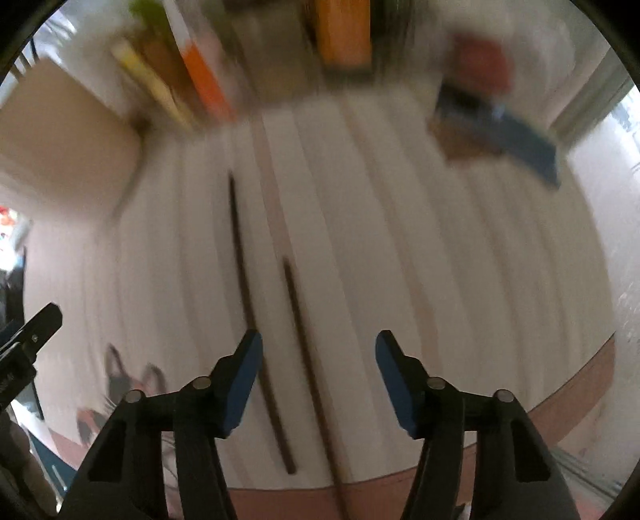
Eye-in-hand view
Prompt: Less than 10 inches between the lens and the point at [303, 403]? Write 1 for yes and 0 for no.
Response: 1

Prompt: what is distance of the point at [353, 347] to the camera
Use inches.
Response: 6.1

Prompt: Estimate the real-world distance between the point at [404, 198] and the point at [336, 227]. Use inches.
Response: 2.1

Prompt: Along the viewing direction, how far away is the point at [428, 265], in inches?
Response: 6.3

